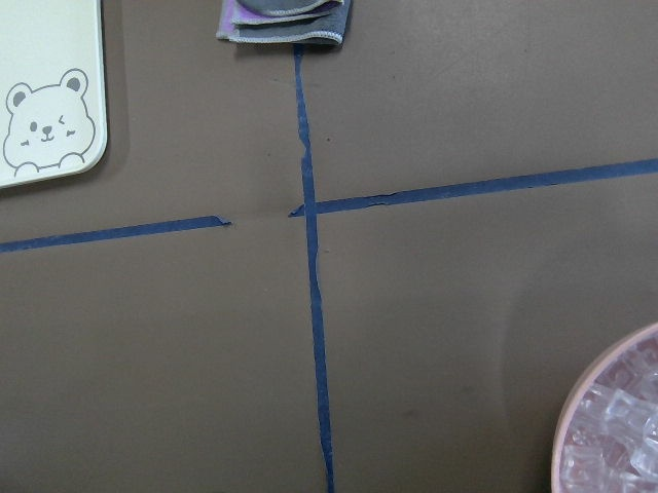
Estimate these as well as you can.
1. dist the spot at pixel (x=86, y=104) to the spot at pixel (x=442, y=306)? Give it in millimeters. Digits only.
390
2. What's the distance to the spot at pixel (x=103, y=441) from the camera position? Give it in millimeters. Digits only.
438
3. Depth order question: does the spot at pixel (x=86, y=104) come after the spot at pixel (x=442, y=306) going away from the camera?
yes
